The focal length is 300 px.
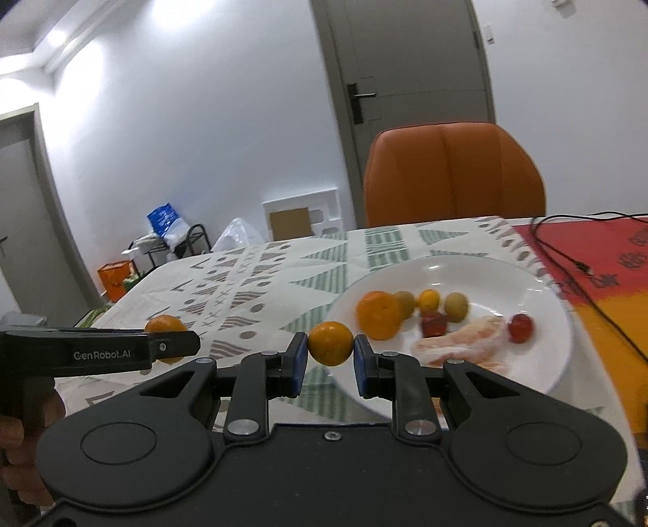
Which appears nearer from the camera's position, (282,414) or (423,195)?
(282,414)

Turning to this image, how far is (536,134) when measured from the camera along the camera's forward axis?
0.968 m

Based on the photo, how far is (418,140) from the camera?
2.251 ft

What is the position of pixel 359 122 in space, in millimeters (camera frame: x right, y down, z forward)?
(143, -774, 1480)

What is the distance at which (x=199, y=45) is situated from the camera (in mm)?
1322

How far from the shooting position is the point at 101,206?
74.57 inches

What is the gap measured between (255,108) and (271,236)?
775 mm

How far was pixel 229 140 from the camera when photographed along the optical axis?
1.602 m

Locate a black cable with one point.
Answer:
[584, 268]

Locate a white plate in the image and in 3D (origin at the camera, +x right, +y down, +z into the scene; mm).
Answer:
(466, 268), at (134, 1, 285)

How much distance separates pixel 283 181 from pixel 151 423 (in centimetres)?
173.9

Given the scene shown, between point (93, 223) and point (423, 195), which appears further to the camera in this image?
point (93, 223)

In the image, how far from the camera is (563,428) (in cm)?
4.5

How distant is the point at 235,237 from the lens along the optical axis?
1.649 metres

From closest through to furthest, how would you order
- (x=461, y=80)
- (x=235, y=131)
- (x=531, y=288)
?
(x=531, y=288) → (x=461, y=80) → (x=235, y=131)

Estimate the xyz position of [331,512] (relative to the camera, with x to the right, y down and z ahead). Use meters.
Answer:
(0.000, 0.038, 0.035)

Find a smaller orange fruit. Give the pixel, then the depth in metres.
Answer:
[331, 343], 0.127 metres

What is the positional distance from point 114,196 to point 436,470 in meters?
2.553

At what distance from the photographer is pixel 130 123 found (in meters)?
1.576

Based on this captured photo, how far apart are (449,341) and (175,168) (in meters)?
1.997
